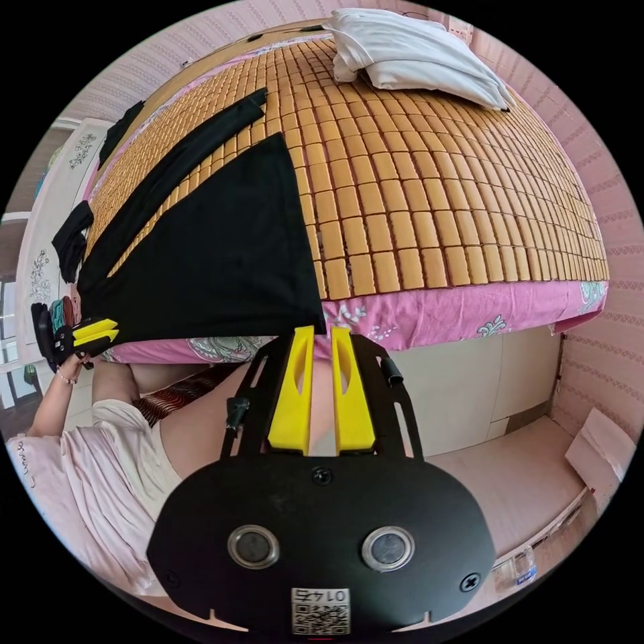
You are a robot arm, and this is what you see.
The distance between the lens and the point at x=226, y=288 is eighteen centimetres.
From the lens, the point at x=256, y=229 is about seventeen centimetres away.
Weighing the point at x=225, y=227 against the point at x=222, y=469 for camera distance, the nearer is the point at x=222, y=469.
